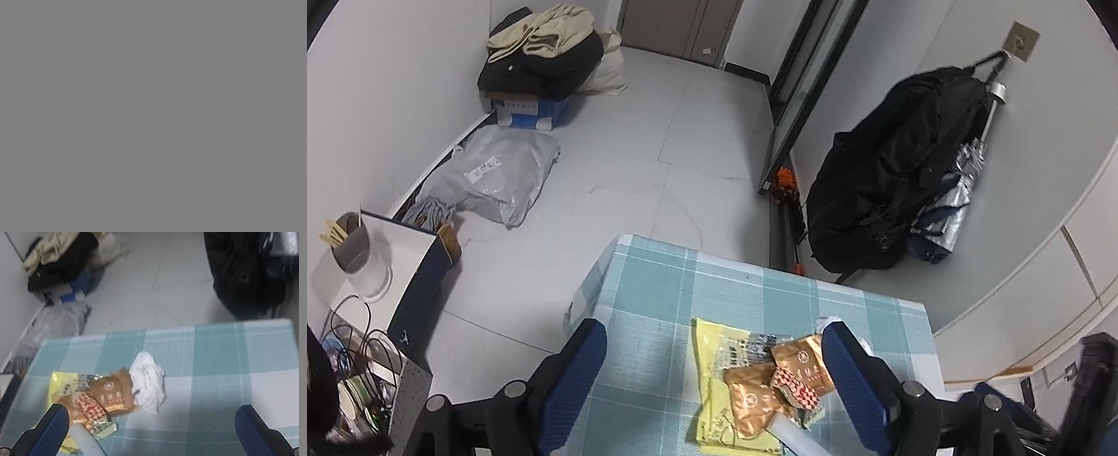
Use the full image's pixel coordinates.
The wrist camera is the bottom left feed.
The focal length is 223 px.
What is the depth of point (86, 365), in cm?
33.1
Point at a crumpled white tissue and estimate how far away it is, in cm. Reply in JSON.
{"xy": [148, 383], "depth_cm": 26.9}
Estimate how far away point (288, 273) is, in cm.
29.5
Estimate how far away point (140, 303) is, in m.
1.13
